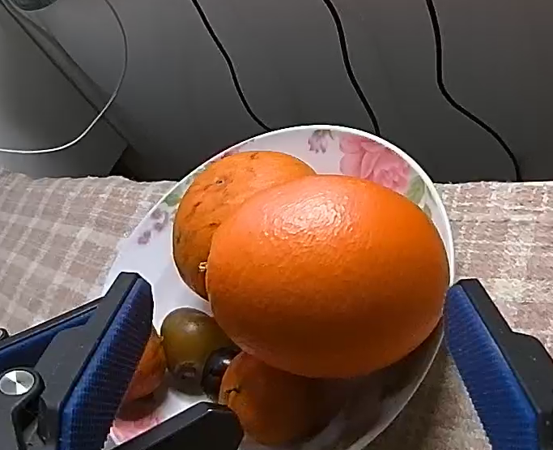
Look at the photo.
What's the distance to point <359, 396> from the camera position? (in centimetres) approximately 16.6 centimetres
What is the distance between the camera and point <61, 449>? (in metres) approximately 0.069 metres
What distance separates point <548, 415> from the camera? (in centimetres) approximately 6.8 centimetres
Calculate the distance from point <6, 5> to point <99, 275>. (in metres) approximately 0.398 metres
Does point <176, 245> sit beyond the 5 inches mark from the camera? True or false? true
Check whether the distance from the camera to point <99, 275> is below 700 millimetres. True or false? true
